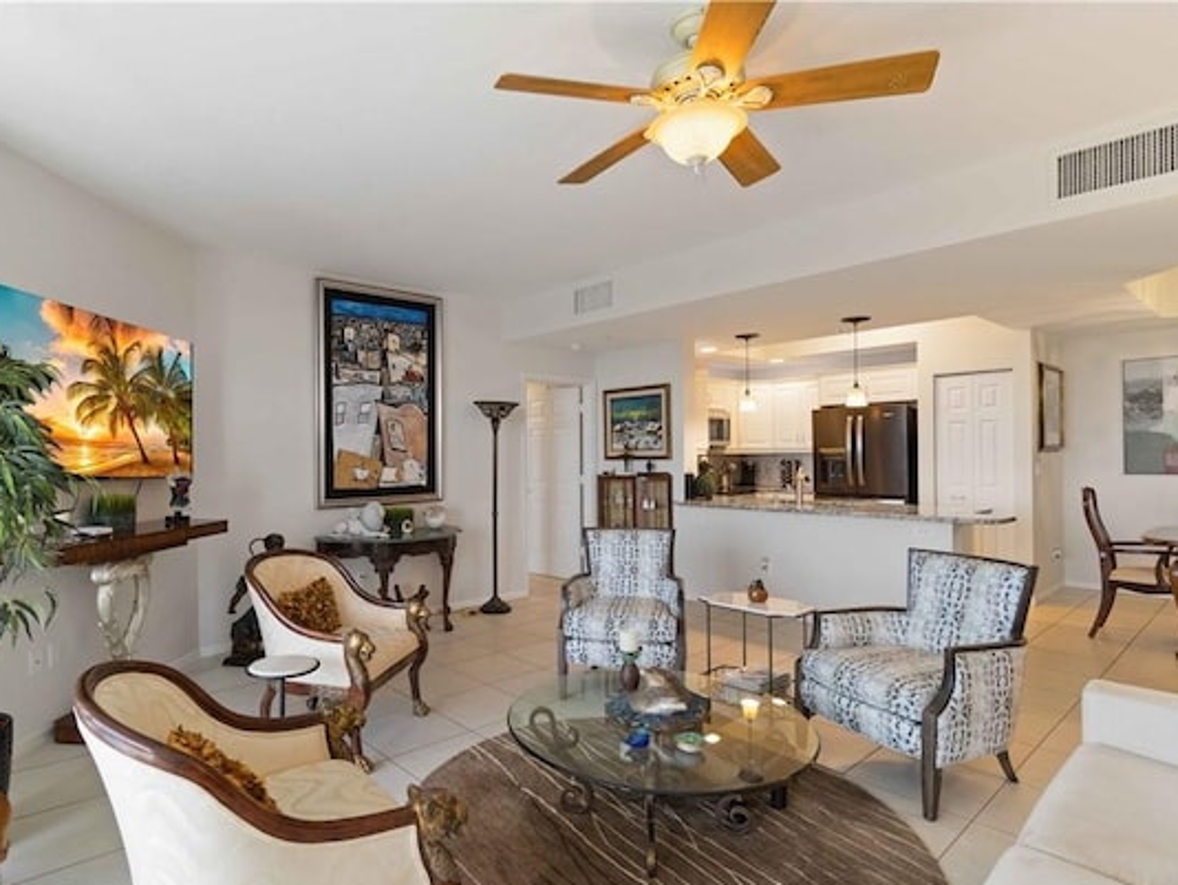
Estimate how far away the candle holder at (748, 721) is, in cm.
232.8
